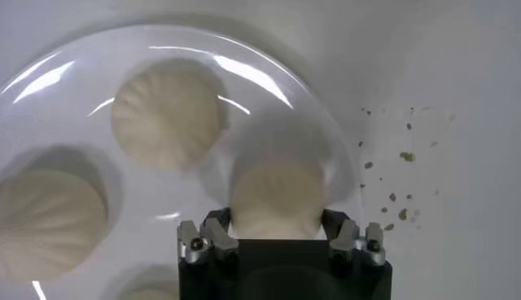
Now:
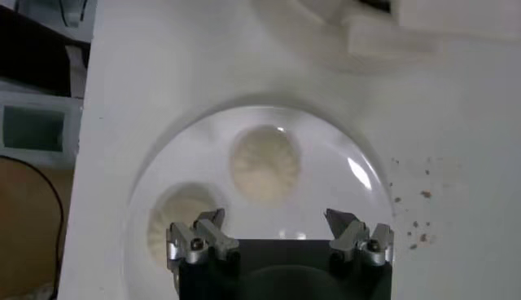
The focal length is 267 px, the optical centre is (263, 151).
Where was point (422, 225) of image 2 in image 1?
[402, 198]
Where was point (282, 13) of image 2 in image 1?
out of view
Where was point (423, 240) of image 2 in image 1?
[403, 218]
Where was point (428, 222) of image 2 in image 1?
[410, 195]
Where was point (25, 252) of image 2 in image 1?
out of view
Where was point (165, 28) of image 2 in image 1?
out of view
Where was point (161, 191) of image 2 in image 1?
[12, 160]
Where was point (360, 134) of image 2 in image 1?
[316, 74]
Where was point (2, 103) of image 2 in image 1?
out of view
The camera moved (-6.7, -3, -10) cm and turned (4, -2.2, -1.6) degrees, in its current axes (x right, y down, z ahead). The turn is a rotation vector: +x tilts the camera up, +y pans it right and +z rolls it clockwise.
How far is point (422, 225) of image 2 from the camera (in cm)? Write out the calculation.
Match in image 1: (402, 198)
Lens distortion: small
Without the rotation = (402, 198) rotated by (-4, 2.2, 1.6) degrees = (416, 223)
Disparity in x = 416 - 422 = -6 px, too small to triangulate
Estimated depth ≈ 35.2 cm
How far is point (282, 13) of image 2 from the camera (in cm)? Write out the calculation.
Match in image 1: out of view, so can't triangulate
Estimated depth ≈ 35.0 cm
